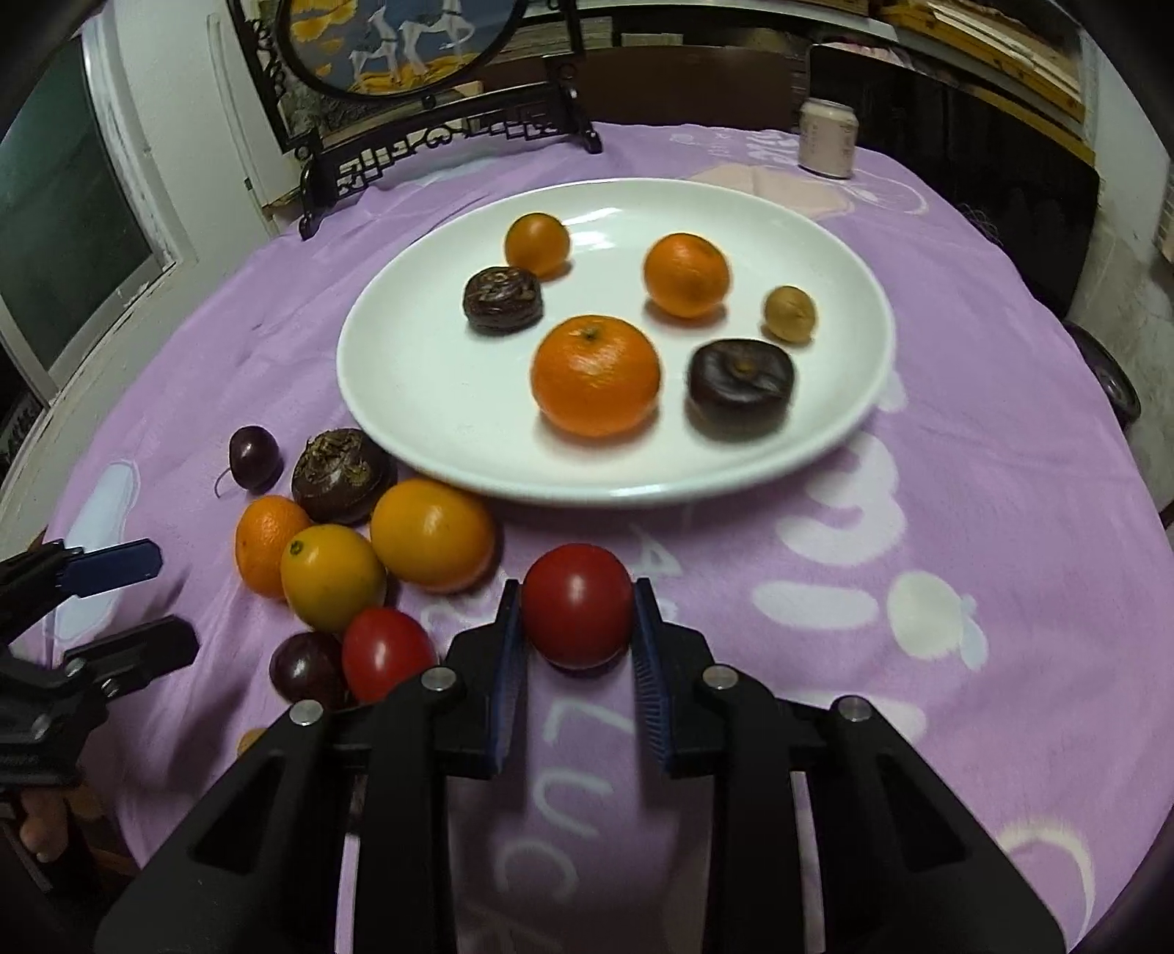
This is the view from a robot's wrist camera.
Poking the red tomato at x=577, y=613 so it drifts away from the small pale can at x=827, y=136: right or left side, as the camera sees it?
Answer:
right
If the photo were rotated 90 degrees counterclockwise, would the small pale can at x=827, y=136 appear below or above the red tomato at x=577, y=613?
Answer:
above
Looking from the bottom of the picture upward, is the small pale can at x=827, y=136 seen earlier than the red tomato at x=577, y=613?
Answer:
no
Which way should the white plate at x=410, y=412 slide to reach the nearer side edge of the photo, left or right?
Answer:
left
